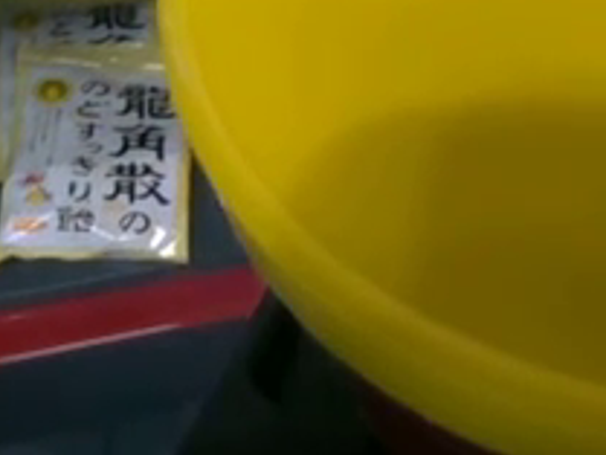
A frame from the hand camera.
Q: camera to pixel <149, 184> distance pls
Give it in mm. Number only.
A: 718
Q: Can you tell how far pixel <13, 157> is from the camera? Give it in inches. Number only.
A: 28.6
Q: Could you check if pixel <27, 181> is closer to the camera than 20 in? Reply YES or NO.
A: NO.
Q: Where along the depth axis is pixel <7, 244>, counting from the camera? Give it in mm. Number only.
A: 698
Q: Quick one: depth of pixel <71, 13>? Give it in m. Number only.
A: 0.805
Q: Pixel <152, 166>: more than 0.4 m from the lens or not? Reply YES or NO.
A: YES.
